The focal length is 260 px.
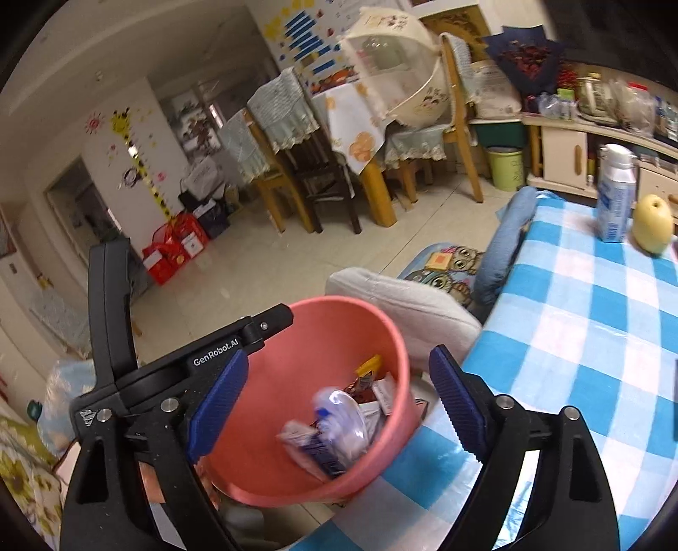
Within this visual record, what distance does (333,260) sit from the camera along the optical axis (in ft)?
4.358

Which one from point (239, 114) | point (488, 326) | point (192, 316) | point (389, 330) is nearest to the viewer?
point (389, 330)

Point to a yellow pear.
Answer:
(653, 229)

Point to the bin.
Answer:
(382, 339)

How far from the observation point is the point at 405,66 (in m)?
1.004

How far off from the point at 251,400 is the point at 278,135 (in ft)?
4.042

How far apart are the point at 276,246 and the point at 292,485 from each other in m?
1.661

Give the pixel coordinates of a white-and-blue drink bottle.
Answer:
(615,199)

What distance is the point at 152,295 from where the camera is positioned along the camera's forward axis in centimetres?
226.9

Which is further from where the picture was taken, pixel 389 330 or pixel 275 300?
pixel 275 300

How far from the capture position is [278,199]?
1925 mm

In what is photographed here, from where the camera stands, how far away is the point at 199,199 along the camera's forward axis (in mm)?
2603

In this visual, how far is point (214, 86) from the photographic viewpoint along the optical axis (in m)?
3.033

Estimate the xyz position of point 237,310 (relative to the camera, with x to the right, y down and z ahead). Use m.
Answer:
(-0.571, 0.162, 1.352)

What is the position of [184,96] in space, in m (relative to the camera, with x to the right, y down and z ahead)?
(-2.405, -2.832, 2.728)

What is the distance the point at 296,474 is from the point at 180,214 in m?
3.110

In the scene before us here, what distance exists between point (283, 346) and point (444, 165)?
5.675 feet

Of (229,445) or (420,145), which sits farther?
(420,145)

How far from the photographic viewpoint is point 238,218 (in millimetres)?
2889

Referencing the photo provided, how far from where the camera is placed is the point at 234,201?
3073 mm
